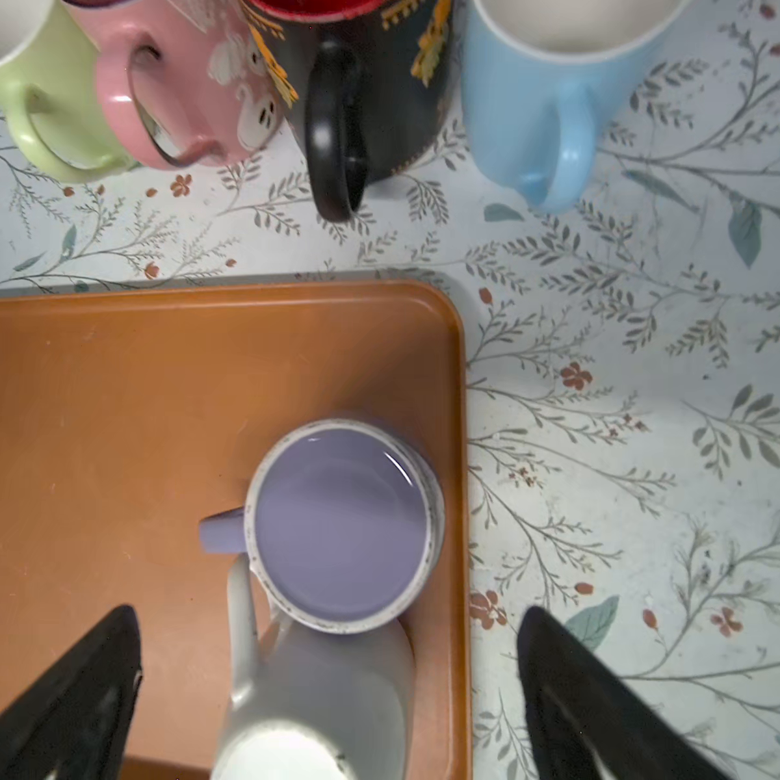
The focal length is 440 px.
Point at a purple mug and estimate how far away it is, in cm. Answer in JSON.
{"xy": [336, 529], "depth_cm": 16.6}
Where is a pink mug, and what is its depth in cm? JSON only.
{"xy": [180, 60], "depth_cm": 21.4}
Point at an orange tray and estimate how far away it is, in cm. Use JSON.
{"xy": [98, 413], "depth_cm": 28.9}
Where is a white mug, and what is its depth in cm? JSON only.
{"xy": [319, 713], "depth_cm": 14.7}
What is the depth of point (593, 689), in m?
0.07
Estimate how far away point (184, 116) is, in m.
0.24
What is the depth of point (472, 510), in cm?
23.9
